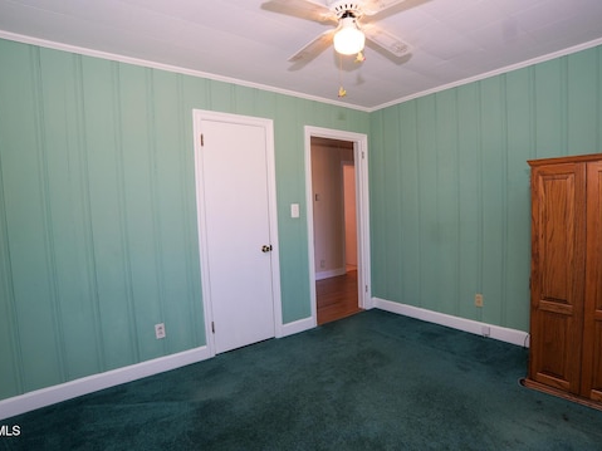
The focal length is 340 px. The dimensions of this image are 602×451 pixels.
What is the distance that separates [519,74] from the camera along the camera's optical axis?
2.97m

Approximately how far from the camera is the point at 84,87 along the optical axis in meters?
2.68

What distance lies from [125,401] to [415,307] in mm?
3017

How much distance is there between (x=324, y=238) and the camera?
6467 millimetres

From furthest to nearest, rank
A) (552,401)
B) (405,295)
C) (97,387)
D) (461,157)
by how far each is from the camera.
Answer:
(405,295)
(461,157)
(97,387)
(552,401)

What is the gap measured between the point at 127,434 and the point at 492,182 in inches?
140

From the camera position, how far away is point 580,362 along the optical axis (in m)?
2.22

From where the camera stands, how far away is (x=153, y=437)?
2176 millimetres

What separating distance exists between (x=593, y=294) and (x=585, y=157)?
0.91 meters

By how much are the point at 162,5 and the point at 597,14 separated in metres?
2.76

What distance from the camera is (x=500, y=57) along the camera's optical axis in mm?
2799

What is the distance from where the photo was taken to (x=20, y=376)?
2527mm

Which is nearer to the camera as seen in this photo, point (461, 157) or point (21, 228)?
point (21, 228)

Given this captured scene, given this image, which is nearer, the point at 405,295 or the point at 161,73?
the point at 161,73

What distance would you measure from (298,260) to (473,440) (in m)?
2.30

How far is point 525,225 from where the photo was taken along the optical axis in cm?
300

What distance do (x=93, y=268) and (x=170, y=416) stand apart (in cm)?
124

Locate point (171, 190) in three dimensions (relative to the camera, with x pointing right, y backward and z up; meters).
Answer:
(-1.10, -3.04, 0.30)

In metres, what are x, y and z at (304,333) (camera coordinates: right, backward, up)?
(0.05, -3.75, -1.18)

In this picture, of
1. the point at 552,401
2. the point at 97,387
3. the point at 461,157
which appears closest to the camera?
the point at 552,401

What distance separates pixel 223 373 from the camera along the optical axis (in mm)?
2953

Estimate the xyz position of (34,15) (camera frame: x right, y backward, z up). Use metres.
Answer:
(-1.60, -2.21, 1.27)

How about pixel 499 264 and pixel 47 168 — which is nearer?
pixel 47 168
